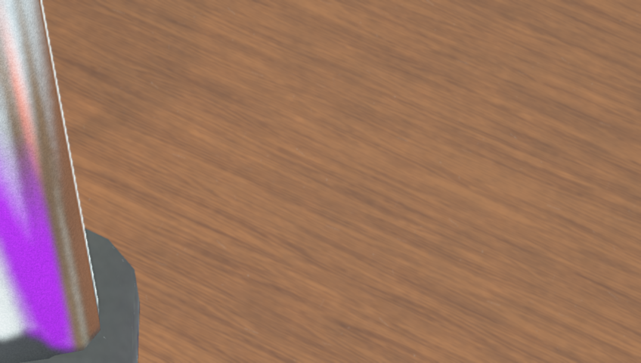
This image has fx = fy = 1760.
Q1. does the spot at pixel <153, 268> sit closer to the lens than the spot at pixel <23, 7> does
True or false?
A1. false

Q2. Tell me whether the spot at pixel <80, 327> is closer to the camera than the spot at pixel <294, 257>. True or false?
A2. true

Q3. Between the spot at pixel <124, 231> and the spot at pixel <33, 325>, what's closest to the camera?
A3. the spot at pixel <33, 325>

Q4. Depth to the spot at pixel <73, 211>, please. A rough figure will do.
A4. approx. 0.63 meters

Q5. How far would I have to move to get from the spot at pixel <153, 268> to the spot at pixel <124, 231> in a straight line? A rough figure will do.
A5. approx. 0.08 meters

